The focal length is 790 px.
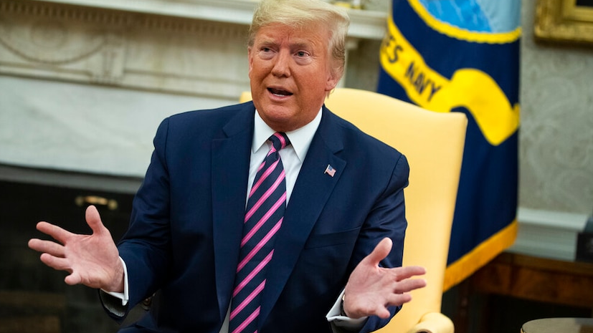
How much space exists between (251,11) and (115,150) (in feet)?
3.66

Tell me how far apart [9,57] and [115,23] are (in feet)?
2.09

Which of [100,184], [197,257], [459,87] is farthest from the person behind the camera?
[100,184]

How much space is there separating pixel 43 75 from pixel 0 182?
67cm

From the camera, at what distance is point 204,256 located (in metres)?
1.90

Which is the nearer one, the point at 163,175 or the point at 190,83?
the point at 163,175

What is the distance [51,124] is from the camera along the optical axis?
14.7 ft

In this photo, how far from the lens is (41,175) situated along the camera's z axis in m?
4.33

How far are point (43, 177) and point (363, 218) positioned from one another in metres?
2.85

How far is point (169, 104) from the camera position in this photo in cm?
448

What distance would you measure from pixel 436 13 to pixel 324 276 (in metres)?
2.02

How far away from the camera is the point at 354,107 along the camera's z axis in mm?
2468

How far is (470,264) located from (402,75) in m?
0.92

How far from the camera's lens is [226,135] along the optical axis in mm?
2010

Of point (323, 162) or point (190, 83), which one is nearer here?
point (323, 162)

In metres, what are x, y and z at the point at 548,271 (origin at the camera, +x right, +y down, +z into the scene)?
(1.20, 0.50, 3.76)

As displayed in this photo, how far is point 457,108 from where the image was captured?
3565 millimetres

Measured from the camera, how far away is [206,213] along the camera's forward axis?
1919 mm

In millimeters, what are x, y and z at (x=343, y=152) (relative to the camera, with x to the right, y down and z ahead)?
(119, -37, 2015)

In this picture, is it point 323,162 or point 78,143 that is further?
point 78,143

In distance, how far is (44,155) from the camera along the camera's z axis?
14.8 ft

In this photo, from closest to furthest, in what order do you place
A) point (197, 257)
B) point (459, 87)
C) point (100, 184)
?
point (197, 257)
point (459, 87)
point (100, 184)

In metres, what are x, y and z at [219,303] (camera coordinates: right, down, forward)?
(-0.18, 0.32, 1.84)
